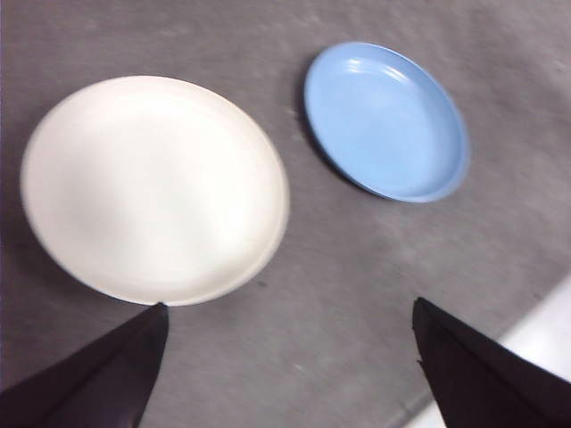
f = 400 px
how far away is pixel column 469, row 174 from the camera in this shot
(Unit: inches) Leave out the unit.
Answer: 19.5
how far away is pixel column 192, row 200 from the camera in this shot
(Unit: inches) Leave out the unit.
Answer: 14.0
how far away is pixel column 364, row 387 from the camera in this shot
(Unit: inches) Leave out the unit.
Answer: 13.8
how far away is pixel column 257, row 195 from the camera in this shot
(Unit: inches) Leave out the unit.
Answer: 14.7
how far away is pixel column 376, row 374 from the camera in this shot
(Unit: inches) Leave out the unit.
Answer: 14.1
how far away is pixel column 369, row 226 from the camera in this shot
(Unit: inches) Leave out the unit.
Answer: 16.3
